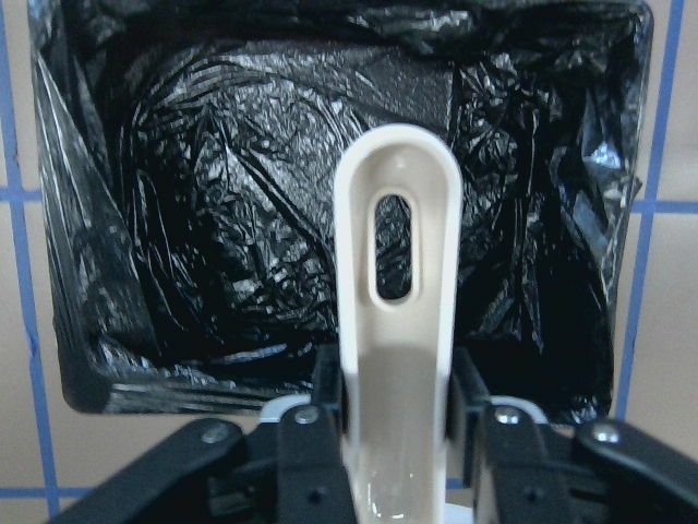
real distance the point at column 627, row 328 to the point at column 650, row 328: 1.9 cm
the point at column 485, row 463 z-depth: 9.5 cm
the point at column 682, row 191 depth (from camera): 39.2 cm
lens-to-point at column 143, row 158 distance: 33.9 cm
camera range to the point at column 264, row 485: 10.5 cm
